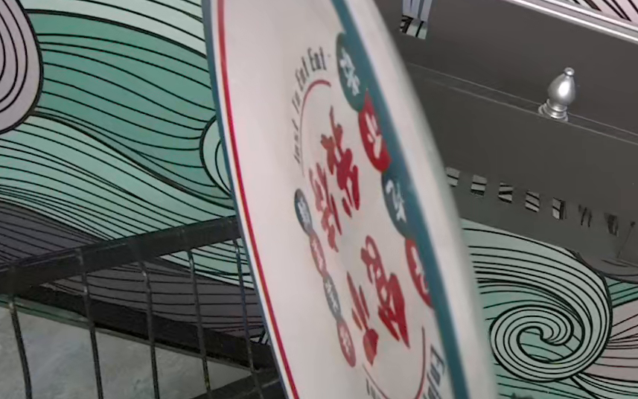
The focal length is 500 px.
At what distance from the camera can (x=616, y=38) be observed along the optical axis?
0.836 ft

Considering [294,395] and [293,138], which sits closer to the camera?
[293,138]

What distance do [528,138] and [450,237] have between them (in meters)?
0.143

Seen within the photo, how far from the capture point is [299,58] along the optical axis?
5.67 inches

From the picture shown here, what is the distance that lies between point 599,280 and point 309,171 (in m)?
0.361

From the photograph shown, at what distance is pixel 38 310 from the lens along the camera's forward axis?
0.601m

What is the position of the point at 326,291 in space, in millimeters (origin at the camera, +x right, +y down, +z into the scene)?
(5, 29, 183)

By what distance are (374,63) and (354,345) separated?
11.8 centimetres

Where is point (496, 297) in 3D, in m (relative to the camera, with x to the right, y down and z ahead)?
(0.168, 0.090, 0.467)

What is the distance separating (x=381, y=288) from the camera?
13.8 centimetres

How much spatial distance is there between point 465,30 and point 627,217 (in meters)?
0.151

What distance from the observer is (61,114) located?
50.7 cm

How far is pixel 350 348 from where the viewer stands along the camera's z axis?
0.174m

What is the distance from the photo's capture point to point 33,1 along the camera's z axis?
0.447 metres

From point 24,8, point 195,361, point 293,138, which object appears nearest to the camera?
point 293,138

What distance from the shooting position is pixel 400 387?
0.463 ft

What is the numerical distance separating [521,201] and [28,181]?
0.489 meters

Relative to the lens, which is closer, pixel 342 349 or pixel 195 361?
pixel 342 349

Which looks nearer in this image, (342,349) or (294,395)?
(342,349)

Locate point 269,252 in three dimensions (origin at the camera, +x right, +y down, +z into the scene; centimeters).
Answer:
(-1.6, 1.9, 21.6)

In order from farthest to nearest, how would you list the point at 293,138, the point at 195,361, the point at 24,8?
1. the point at 195,361
2. the point at 24,8
3. the point at 293,138

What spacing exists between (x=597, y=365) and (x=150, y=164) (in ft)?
1.493

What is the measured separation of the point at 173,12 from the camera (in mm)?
411
